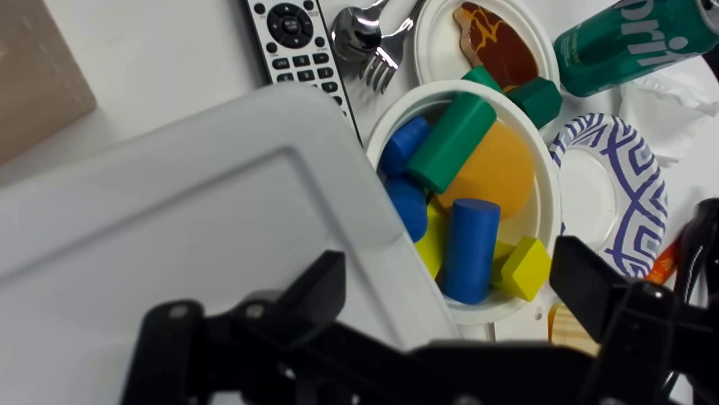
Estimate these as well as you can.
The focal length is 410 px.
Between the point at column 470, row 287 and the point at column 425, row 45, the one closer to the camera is the point at column 470, row 287.
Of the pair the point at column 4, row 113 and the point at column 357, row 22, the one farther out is the point at column 357, row 22.
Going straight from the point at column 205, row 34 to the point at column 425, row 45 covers 16 centimetres.
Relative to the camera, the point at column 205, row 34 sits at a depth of 26 centimetres.
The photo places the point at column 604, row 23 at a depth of 34 centimetres.
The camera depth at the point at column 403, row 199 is 24 centimetres.
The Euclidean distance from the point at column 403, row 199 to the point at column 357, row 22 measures 13 centimetres.
